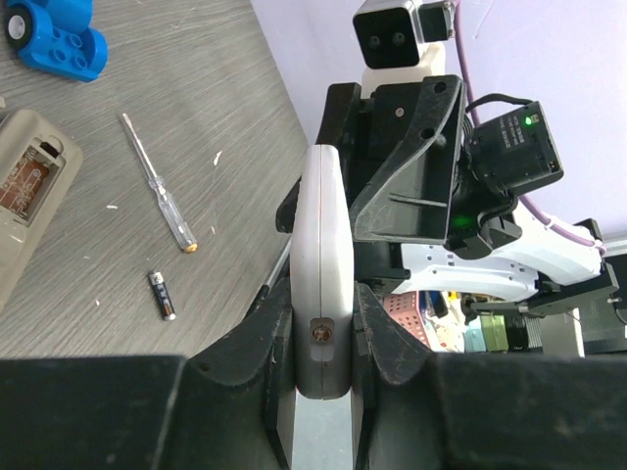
- what depth is the spot at (618,225) at
[millimeters] Reply in plain English.
- The distance between the camera and the spot at (618,225) comes out to 751 millimeters.
- depth from camera for the spot at (175,151)
[millimeters] Reply in plain English.
- Measured from the camera, the spot at (175,151) is 420 millimeters away.
- Say which is nearer to the lens: the spot at (311,130) or the spot at (142,197). Reply in plain English.
- For the spot at (311,130) versus the spot at (142,197), closer to the camera is the spot at (142,197).
- Please tell me the depth of the spot at (232,123) as seen from the camera. [millimeters] Reply in plain English.
- The image puts the spot at (232,123) at a depth of 529 millimeters.
- How far is the spot at (501,80) from where the picture was taken? [millimeters] Reply in plain English.
- From the viewpoint of this photo, the spot at (501,80) is 654 millimeters away.
